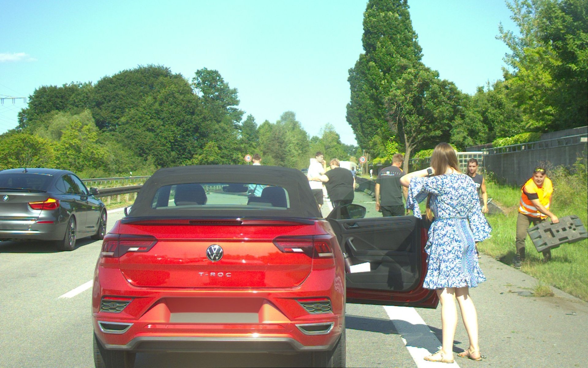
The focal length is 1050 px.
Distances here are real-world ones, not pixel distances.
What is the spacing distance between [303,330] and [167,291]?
926 mm

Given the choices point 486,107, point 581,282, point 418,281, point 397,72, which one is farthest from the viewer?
point 397,72

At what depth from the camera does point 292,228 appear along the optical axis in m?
6.86

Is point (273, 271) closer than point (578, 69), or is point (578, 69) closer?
point (273, 271)

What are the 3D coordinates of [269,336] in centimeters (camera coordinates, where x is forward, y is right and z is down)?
(681, -15, 101)

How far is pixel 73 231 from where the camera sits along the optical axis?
18.2m

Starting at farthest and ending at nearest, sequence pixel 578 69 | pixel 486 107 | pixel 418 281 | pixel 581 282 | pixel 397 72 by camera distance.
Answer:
1. pixel 397 72
2. pixel 486 107
3. pixel 578 69
4. pixel 581 282
5. pixel 418 281

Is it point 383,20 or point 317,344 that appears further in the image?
point 383,20

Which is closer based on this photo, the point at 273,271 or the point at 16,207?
the point at 273,271

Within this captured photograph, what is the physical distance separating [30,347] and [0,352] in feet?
1.12

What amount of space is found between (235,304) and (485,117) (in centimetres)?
4601

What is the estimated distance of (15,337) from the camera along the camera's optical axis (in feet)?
30.7

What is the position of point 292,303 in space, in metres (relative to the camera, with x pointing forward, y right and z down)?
(6.85, 0.00, 0.80)

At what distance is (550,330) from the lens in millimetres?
9927

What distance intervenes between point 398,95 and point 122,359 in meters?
57.3

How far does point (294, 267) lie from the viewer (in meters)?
6.92

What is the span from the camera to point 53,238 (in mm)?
17999

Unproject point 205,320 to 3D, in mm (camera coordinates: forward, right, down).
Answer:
(6997, -580, 930)

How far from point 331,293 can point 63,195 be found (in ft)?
38.5

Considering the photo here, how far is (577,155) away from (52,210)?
62.9 feet

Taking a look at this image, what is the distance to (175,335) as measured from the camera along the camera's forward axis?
6804mm

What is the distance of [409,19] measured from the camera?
2522 inches

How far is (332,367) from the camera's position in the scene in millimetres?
7130
